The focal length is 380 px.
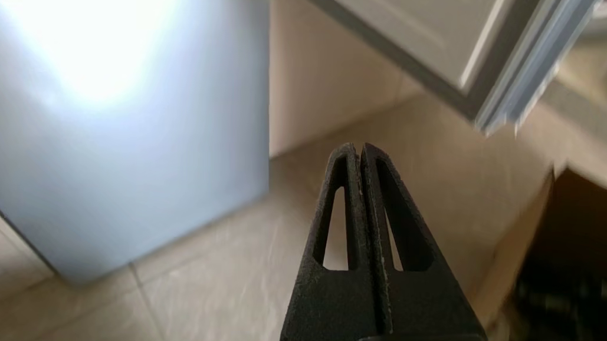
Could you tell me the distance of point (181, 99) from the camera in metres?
0.844

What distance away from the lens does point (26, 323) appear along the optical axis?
3.406 ft

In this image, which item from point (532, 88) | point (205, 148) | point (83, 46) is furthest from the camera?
point (205, 148)

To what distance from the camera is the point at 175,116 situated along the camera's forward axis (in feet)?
2.847

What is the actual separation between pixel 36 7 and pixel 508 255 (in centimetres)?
114.7

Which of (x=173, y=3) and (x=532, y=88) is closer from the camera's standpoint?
(x=532, y=88)

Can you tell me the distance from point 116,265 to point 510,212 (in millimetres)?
1366

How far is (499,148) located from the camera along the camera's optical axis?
5.449 feet

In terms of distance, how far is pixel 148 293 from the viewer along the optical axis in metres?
1.112

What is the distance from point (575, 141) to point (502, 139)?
392mm

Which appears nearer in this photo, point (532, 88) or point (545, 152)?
point (532, 88)

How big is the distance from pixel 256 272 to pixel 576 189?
95.5cm

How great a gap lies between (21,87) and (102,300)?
67.1 cm

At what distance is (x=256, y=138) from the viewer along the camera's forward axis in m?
1.081

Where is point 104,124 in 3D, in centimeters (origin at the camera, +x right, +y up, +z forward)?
(-39.5, 9.2, 77.8)

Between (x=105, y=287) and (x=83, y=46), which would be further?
(x=105, y=287)

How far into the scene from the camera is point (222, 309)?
3.592 feet

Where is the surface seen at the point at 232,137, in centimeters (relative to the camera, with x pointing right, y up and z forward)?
(-18.6, 8.8, 102.2)

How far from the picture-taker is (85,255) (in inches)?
39.56

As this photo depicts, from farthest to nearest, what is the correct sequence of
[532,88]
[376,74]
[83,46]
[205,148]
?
[376,74]
[205,148]
[83,46]
[532,88]

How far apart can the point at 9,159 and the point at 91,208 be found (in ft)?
0.728

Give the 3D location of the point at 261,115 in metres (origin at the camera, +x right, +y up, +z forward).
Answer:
(-0.110, 0.147, 1.027)

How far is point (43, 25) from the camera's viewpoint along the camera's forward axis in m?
0.606
